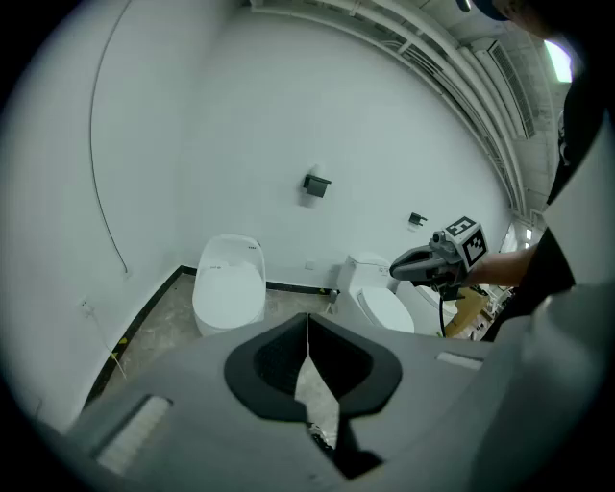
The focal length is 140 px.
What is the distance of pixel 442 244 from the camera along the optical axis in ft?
0.74

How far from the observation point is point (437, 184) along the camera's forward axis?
4.313 feet

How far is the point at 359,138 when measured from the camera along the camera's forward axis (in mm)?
1041

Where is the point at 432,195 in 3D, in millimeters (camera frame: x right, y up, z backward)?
(1471, 578, -1355)

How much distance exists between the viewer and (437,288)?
23.2 centimetres

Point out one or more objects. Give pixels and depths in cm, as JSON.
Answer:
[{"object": "toilet", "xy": [229, 293], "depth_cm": 69.4}]

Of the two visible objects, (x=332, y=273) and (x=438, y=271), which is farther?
(x=332, y=273)

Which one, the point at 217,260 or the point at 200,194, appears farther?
the point at 200,194

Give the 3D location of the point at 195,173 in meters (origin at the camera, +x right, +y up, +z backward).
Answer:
(-0.911, 0.575, -0.931)

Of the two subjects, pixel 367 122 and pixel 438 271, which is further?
pixel 367 122

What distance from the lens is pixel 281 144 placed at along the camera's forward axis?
38.63 inches

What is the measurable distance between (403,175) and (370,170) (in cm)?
39.4

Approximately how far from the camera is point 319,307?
55.64 inches

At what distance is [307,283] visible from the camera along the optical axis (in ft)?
4.90

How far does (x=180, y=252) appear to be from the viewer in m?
1.14

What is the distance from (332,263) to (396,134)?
56.25 inches

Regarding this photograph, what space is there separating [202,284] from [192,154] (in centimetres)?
102.3

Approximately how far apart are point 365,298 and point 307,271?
2.084 feet
